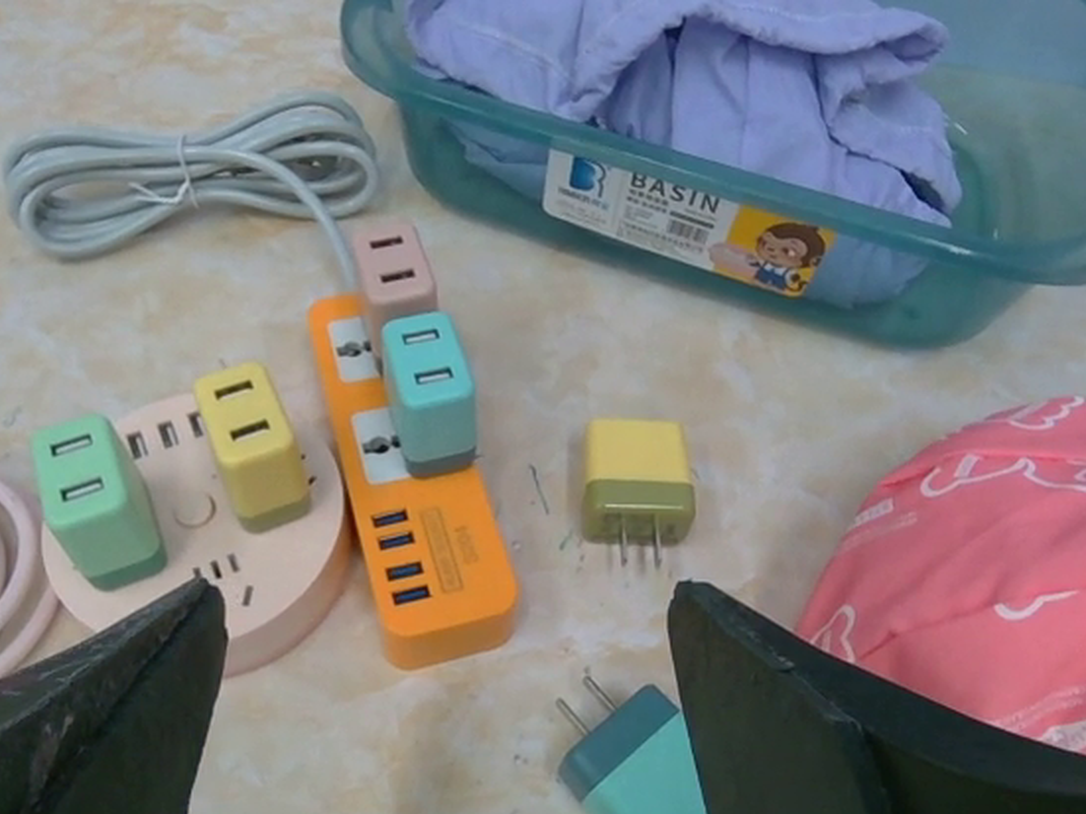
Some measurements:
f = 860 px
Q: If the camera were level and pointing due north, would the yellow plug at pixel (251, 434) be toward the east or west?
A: west
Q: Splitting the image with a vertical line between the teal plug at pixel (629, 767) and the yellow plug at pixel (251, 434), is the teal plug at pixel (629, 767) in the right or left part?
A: right
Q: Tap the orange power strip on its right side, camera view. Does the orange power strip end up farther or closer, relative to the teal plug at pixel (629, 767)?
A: farther
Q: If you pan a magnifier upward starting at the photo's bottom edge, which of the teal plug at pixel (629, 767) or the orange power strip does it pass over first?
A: the teal plug
